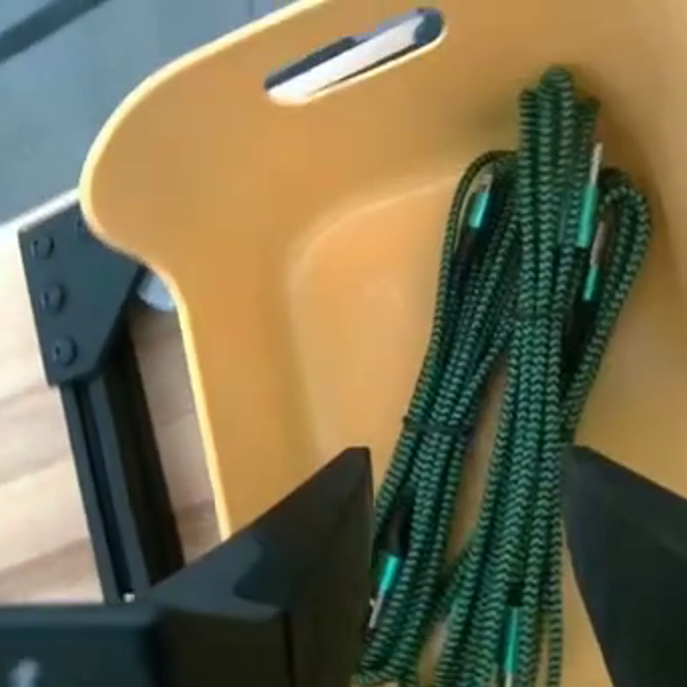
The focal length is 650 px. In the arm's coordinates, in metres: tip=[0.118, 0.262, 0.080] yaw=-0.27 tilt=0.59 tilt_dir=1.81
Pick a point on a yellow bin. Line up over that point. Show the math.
Yellow bin: pixel (276, 199)
Going straight down, the gripper lands at: (536, 476)
Offset right in the image ≈ -0.076 m
Offset up in the image ≈ 0.087 m
Image right, in the arm's axes = (cos(yaw), sin(yaw)) = (cos(-0.27), sin(-0.27)) = (0.964, -0.267)
Image up, in the arm's axes = (-sin(yaw), cos(yaw)) = (0.267, 0.964)
Move = offset right × image right + offset up × image up = -0.076 × (0.964, -0.267) + 0.087 × (0.267, 0.964) = (-0.050, 0.104) m
Target = tip + move = (0.118, 0.262) + (-0.050, 0.104) = (0.068, 0.366) m
Distance to move = √((-0.050)² + 0.104²) = 0.115 m
Lined up before the move (within 0.02 m)? 0.115 ≥ 0.02, so no
